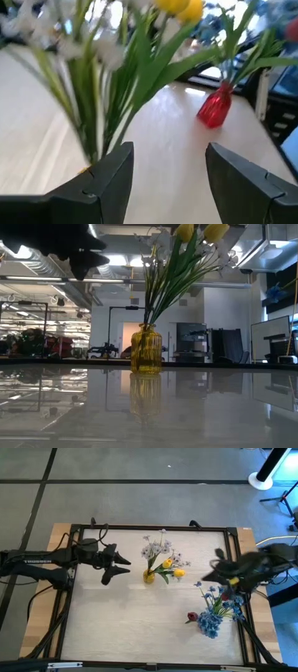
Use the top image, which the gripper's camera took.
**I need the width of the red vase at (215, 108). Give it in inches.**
2.4 inches.

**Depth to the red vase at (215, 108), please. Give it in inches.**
21.4 inches.

